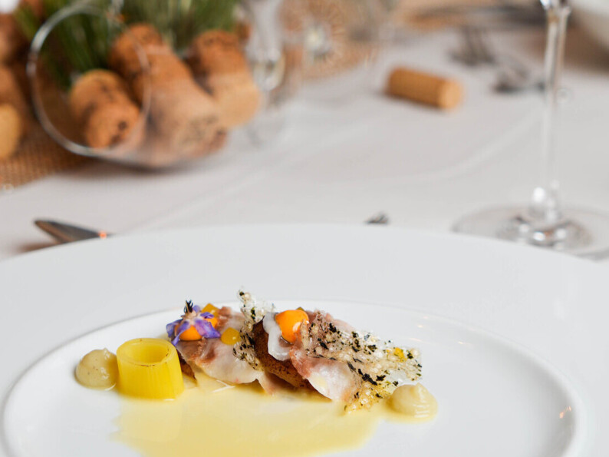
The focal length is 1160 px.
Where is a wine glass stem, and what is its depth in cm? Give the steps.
Location: (548, 140)
Edge pixels: (545, 223), (556, 4)
Apparent size = √((556 − 545)² + (223 − 4)²) = 219 px
Real size ≈ 9.2 cm
Distance from the camera = focal length × real size ÷ apparent size = 1160 × 9.2 ÷ 219 = 48.7 cm
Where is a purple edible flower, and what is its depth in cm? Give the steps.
Location: (192, 322)
Edge pixels: (166, 327), (214, 316)
Apparent size = √((214 − 166)² + (327 − 316)²) = 49 px
Real size ≈ 1.6 cm
Distance from the camera = focal length × real size ÷ apparent size = 1160 × 1.6 ÷ 49 = 37.9 cm
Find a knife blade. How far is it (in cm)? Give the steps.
Location: (69, 231)
Edge pixels: (34, 224), (110, 235)
Apparent size = √((110 − 34)² + (235 − 224)²) = 77 px
Real size ≈ 3.0 cm
Distance from the camera = focal length × real size ÷ apparent size = 1160 × 3.0 ÷ 77 = 45.2 cm
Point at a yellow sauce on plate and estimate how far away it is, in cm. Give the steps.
Location: (243, 428)
Edge pixels: (119, 432), (432, 416)
Apparent size = √((432 − 119)² + (432 − 416)²) = 313 px
Real size ≈ 9.7 cm
Distance from the camera = focal length × real size ÷ apparent size = 1160 × 9.7 ÷ 313 = 35.9 cm
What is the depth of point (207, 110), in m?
0.531
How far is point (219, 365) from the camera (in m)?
0.374
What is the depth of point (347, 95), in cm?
70.3
